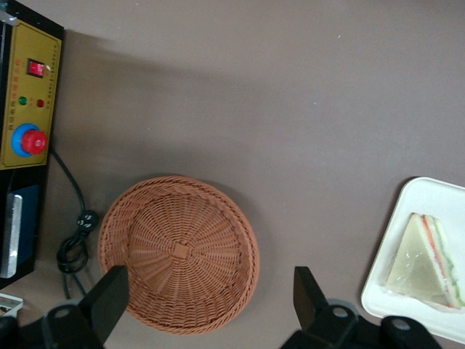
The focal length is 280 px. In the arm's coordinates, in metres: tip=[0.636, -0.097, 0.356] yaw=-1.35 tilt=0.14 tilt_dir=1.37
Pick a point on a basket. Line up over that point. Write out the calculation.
Basket: at (178, 251)
Spot straight below the gripper: (250, 185)
Offset right in the image ~ -0.136 m
Offset up in the image ~ -0.124 m
Image right, in the arm's axes = (cos(yaw), sin(yaw)) = (cos(-1.35), sin(-1.35)) = (0.219, -0.976)
Image up, in the arm's axes = (-sin(yaw), cos(yaw)) = (0.976, 0.219)
Move = offset right * image right + offset up * image up = -0.136 * (0.219, -0.976) + (-0.124) * (0.976, 0.219) = (-0.151, 0.106) m
Goal = tip + move = (0.636, -0.097) + (-0.151, 0.106) = (0.485, 0.009) m
Length of the move = sqrt((-0.151)**2 + 0.106**2) = 0.184 m
Lined up already (within 0.02 m)? 0.184 >= 0.02, so no
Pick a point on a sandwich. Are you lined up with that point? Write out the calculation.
Sandwich: at (425, 257)
Spot straight below the gripper: (250, 185)
Offset right in the image ~ 0.281 m
Offset up in the image ~ -0.108 m
Image right, in the arm's axes = (cos(yaw), sin(yaw)) = (cos(-1.35), sin(-1.35)) = (0.219, -0.976)
Image up, in the arm's axes = (-sin(yaw), cos(yaw)) = (0.976, 0.219)
Move = offset right * image right + offset up * image up = 0.281 * (0.219, -0.976) + (-0.108) * (0.976, 0.219) = (-0.044, -0.298) m
Goal = tip + move = (0.636, -0.097) + (-0.044, -0.298) = (0.592, -0.395) m
Length of the move = sqrt((-0.044)**2 + (-0.298)**2) = 0.301 m
Lined up (within 0.02 m)? 0.301 >= 0.02, so no
